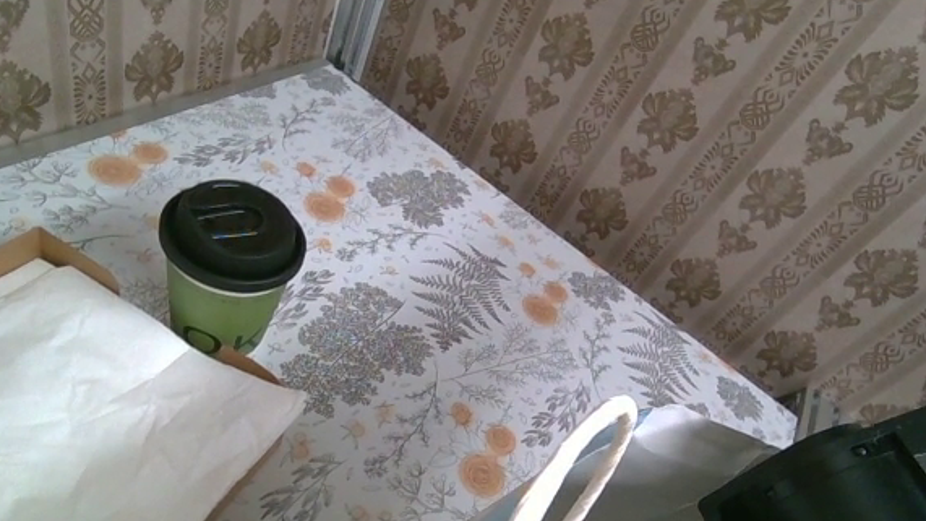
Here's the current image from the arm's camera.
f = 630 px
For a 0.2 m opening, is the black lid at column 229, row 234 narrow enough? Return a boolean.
true

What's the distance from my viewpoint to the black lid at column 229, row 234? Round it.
around 0.38 m

